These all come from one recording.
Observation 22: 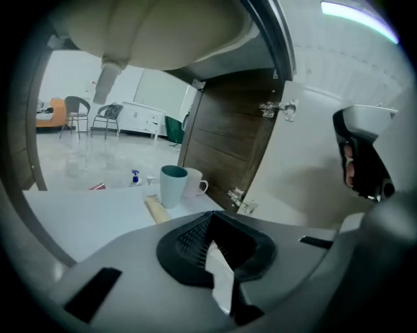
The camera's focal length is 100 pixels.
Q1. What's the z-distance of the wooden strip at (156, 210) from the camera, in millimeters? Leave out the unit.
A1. 229

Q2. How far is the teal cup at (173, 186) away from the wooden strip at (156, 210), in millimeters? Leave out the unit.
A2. 83

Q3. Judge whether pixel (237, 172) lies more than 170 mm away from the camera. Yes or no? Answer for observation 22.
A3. Yes.

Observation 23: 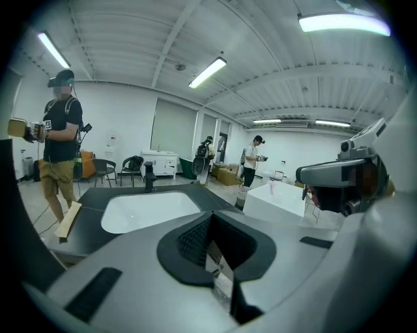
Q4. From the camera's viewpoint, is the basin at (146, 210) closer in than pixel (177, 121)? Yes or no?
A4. Yes.

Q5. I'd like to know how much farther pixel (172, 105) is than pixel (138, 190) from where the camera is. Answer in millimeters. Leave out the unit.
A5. 2418

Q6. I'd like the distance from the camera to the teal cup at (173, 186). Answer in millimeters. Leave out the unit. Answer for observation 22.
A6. 237

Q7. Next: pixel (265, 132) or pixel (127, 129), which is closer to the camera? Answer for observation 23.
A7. pixel (127, 129)

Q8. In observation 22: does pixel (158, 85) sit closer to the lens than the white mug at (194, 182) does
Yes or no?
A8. No.

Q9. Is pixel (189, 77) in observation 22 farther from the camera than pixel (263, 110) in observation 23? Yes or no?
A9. No.

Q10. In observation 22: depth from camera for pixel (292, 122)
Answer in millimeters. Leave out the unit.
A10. 182

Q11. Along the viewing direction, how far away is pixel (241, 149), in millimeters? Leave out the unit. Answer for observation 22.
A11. 302

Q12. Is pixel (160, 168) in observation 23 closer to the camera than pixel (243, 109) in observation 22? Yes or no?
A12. No.

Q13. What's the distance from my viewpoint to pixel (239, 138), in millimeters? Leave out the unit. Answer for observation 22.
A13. 308

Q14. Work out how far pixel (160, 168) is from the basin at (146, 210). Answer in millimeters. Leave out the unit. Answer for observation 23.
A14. 2394

